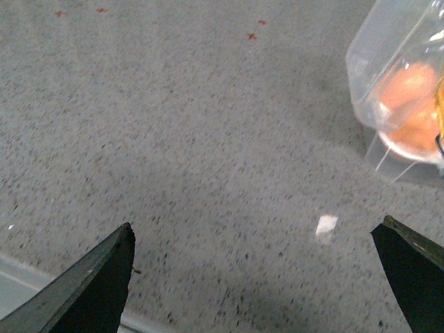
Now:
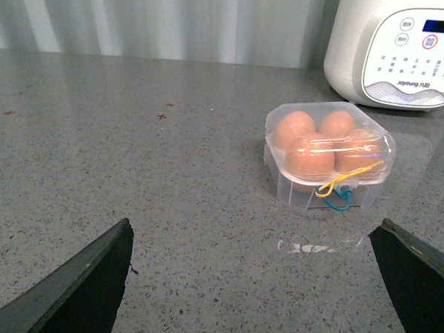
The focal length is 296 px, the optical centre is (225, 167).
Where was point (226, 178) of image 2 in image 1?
[311, 124]
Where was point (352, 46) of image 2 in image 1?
out of view
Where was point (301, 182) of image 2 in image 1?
[400, 151]
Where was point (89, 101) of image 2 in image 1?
[178, 6]
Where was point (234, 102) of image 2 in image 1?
[336, 28]
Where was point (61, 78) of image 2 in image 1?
out of view
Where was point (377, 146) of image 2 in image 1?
out of view
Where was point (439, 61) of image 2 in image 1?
out of view
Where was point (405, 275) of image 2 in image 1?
on the gripper
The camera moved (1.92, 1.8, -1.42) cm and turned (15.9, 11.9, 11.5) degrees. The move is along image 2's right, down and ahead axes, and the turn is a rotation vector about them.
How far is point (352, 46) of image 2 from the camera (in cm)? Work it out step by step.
Match in image 1: out of view, so can't triangulate
Depth ≈ 45.1 cm
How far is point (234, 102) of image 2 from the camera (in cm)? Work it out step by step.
Match in image 1: (336, 28)
Lens distortion: small
Corrected for the turn = (336, 28) rotated by (-15.9, -11.9, -11.5) degrees = (246, 112)
Disparity in x = 246 - 234 = 12 px
Pixels from centre = 246 - 225 = 21 px
Depth = (focal length * move right - pixels from centre * move ahead) / disparity = (296 * 1.92 - 21 * (-1.42)) / 12 = (568.32 - (-29.82)) / 12 = 598.14 / 12 = 49.8 cm
